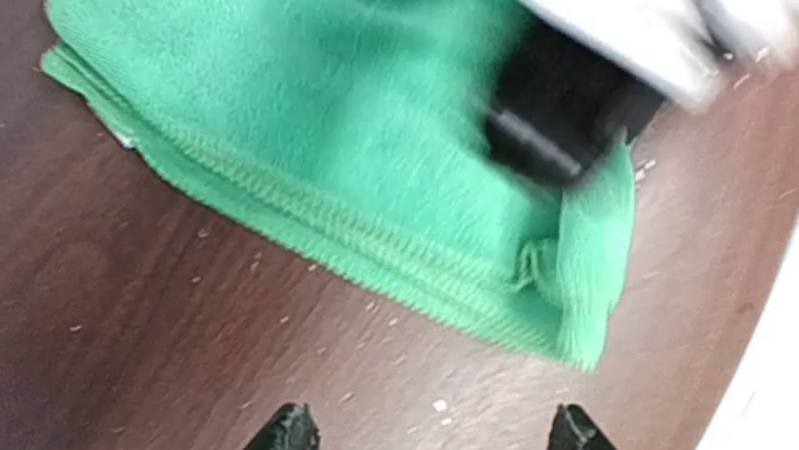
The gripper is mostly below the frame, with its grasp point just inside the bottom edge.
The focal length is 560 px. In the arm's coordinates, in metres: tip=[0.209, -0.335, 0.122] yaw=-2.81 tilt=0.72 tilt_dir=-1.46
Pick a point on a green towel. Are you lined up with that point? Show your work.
Green towel: at (282, 22)
Spot straight below the gripper: (373, 362)
Gap right in the picture ≈ -0.041 m
Gap up in the picture ≈ 0.125 m
Picture right, in the arm's axes = (cos(yaw), sin(yaw)) = (cos(-2.81), sin(-2.81)) = (-0.946, -0.326)
Picture up, in the arm's axes = (-sin(yaw), cos(yaw)) = (0.326, -0.946)
Move = gap right × picture right + gap up × picture up = -0.041 × (-0.946, -0.326) + 0.125 × (0.326, -0.946) = (0.080, -0.105) m
Target = tip + move = (0.209, -0.335) + (0.080, -0.105) = (0.289, -0.440) m
Distance to move = √(0.080² + (-0.105)²) = 0.132 m
Lined up (within 0.02 m)? 0.132 ≥ 0.02, so no
